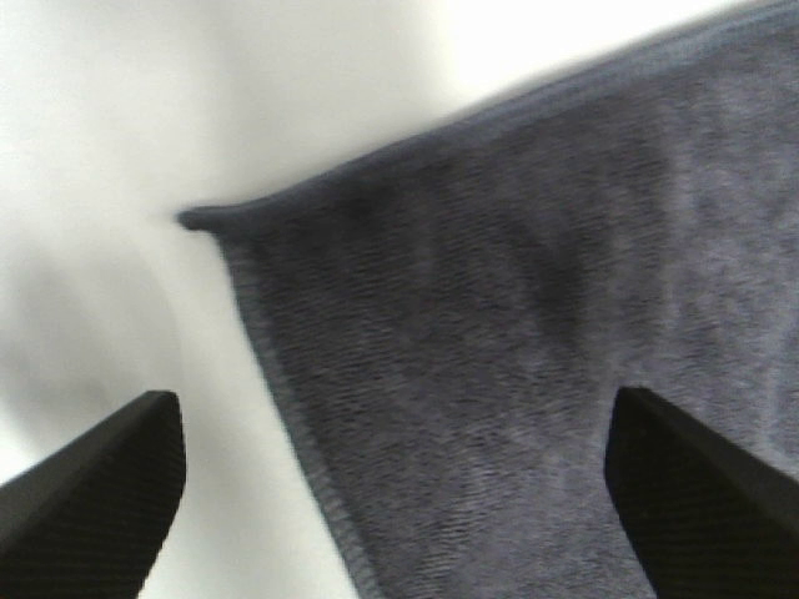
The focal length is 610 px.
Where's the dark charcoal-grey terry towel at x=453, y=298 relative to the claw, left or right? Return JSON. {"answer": "right"}
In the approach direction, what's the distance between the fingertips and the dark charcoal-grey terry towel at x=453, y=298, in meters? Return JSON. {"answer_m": 0.03}
